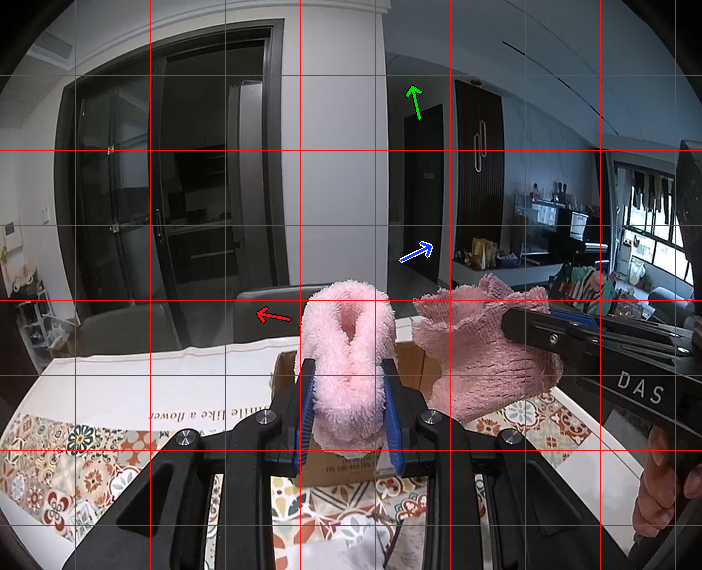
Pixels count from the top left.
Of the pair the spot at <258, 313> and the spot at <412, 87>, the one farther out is the spot at <412, 87>.
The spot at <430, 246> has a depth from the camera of 3.1 meters.
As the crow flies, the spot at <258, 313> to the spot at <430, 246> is 2.8 meters.
